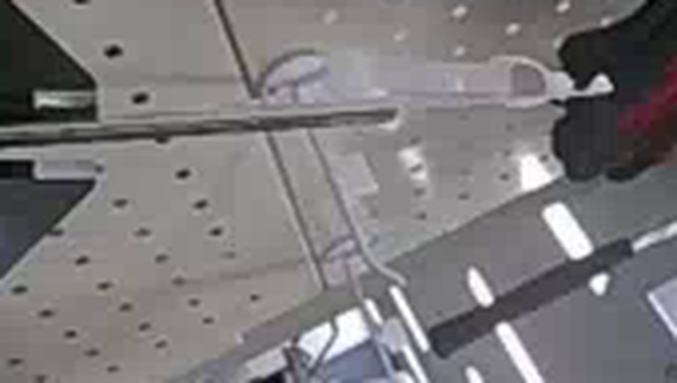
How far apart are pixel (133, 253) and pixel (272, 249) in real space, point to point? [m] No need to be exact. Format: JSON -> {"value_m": 0.08}
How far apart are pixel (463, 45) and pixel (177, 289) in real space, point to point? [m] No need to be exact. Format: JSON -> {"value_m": 0.20}
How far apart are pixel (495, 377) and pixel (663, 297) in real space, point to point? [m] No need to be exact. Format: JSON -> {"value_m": 2.23}
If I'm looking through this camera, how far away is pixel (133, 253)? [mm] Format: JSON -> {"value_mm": 425}
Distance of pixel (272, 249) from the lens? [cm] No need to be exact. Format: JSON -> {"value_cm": 48}
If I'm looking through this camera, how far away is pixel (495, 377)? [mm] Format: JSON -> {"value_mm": 4919}
